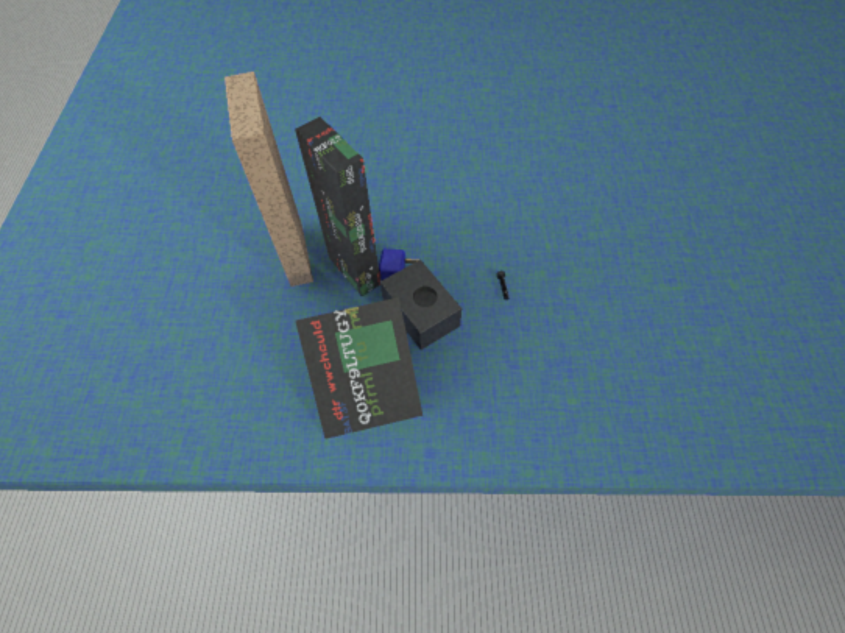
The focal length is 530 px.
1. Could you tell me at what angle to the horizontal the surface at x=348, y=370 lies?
44 degrees
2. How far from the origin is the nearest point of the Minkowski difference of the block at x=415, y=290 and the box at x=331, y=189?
17 millimetres
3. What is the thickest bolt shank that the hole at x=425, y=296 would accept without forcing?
25 millimetres
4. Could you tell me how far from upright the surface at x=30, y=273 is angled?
90 degrees
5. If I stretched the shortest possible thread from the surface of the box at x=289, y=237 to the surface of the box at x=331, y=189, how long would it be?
23 millimetres
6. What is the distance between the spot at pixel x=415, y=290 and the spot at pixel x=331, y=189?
137 millimetres
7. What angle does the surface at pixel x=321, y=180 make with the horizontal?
90 degrees
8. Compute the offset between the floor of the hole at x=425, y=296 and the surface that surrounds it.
9 millimetres
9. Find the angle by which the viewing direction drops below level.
60 degrees
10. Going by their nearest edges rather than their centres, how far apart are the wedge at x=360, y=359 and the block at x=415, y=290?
8 millimetres
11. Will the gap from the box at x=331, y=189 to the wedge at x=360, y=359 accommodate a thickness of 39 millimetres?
Yes
